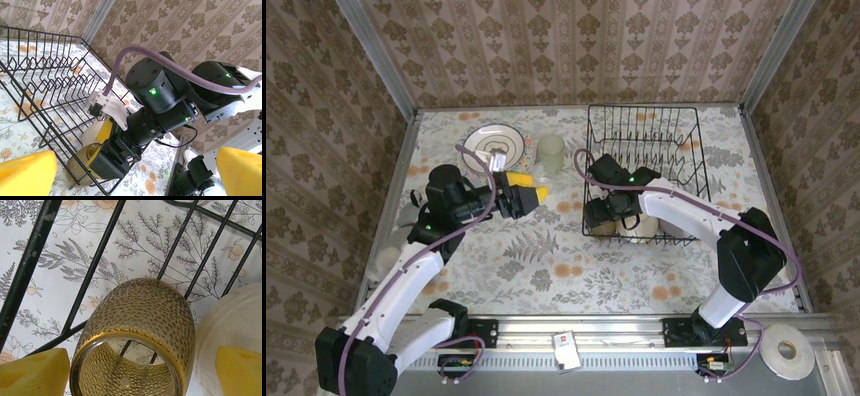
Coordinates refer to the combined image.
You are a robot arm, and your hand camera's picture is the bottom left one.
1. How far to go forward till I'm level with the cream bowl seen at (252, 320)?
1.0 inches.
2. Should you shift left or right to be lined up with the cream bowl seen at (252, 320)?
Right.
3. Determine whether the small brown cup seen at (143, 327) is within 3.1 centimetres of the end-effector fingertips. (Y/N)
Y.
